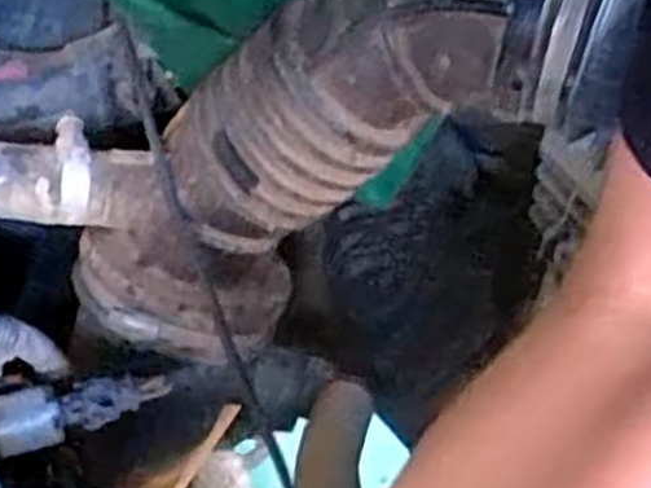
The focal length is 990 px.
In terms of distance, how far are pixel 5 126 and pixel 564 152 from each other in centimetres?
30.9

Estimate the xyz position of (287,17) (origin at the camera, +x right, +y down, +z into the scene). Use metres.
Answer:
(-0.017, -0.093, 0.426)

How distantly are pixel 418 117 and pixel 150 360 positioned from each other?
188 millimetres

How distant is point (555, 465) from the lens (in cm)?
20.0

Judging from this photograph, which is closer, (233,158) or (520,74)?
(520,74)

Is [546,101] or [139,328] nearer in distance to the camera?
[546,101]

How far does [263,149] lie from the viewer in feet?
1.440

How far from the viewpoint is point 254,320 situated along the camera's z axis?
0.533 metres

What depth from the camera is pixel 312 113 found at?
425mm

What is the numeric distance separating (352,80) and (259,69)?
0.043 m

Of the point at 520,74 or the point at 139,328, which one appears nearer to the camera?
the point at 520,74

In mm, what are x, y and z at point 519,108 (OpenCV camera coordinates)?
(76, -52, 408)

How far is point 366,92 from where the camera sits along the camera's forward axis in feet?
1.387

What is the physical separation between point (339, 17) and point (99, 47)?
17.6cm

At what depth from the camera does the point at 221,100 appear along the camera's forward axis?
0.458 m

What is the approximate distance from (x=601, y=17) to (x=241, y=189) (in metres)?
0.171

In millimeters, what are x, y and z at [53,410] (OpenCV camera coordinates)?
(-114, 70, 402)

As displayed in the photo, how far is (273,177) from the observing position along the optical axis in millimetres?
450

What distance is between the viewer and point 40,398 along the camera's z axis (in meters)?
0.404

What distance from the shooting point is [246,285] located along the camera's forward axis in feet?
1.762

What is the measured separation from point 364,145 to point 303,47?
49 millimetres
